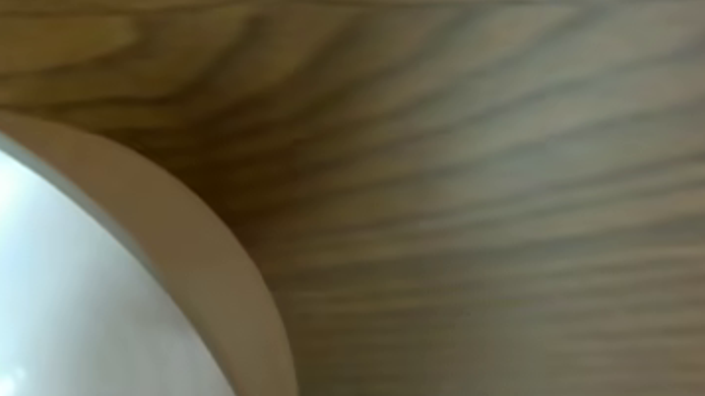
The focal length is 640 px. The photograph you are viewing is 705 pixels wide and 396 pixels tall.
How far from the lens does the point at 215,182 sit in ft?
0.65

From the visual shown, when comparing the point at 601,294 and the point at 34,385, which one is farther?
the point at 601,294

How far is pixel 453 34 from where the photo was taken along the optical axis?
188 millimetres

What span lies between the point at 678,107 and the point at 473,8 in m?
0.06

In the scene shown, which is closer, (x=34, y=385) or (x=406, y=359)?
(x=34, y=385)

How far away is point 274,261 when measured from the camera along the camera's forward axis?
0.651 feet

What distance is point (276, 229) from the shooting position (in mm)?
198

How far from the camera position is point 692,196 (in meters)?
0.19

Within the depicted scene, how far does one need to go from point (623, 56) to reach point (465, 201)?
0.190 feet

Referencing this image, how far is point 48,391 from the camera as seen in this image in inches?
4.90

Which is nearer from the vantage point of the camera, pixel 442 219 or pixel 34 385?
pixel 34 385

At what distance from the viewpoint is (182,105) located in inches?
7.72

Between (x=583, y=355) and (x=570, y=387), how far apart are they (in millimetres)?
11

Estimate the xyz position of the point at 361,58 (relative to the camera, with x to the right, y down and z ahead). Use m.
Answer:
(0.002, -0.041, 0.191)

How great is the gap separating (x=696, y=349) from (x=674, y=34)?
90 mm

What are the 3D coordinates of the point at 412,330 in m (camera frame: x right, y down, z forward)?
(0.018, 0.041, 0.198)

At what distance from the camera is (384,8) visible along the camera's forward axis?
0.620 feet

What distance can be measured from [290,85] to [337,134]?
0.02m

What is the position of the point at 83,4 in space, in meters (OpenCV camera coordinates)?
(-0.084, -0.060, 0.195)

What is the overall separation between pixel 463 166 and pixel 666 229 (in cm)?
6.0

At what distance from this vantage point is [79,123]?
199 mm
